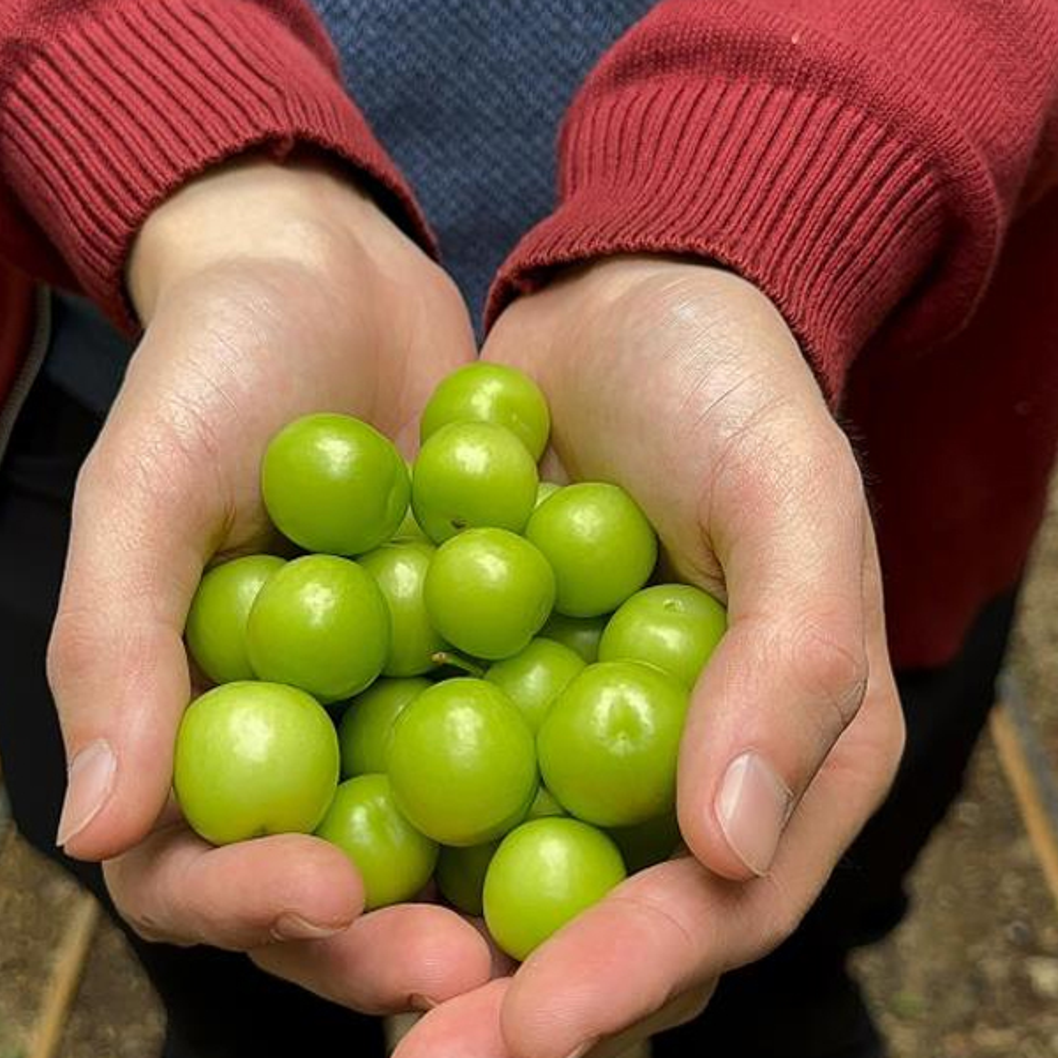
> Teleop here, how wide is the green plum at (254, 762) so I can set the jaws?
The green plum at (254, 762): about 3.2 centimeters.
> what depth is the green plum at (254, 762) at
Its depth is about 46.7 centimeters.
